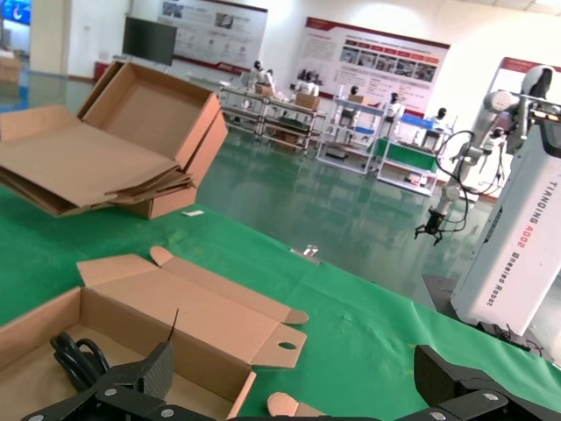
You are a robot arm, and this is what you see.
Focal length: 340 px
I want to know how far the spot at pixel [330, 79] is from the camera. In centimetres, please.
611.1 cm.
depth from camera for the spot at pixel [93, 215]
In centimetres, please.
71.2 cm.
The spot at pixel [177, 267] — depth (centimetres)?
61.7 cm.
Identify whichever of the spot at pixel [515, 279] and the spot at pixel [61, 179] lies farther from the camera.
The spot at pixel [515, 279].
Depth reading at the spot at pixel [249, 199] (centimetres)?
331.9 cm.
Can you measure the spot at pixel [330, 79] to the spot at pixel [155, 267] (centimetres)?
614.0 cm.
How far are the spot at pixel [93, 215] and the spot at pixel [177, 267] from each other (centimetres)?
24.5 cm.
Say the depth of the spot at pixel [155, 267]. In centimetres, please.
59.4 cm.
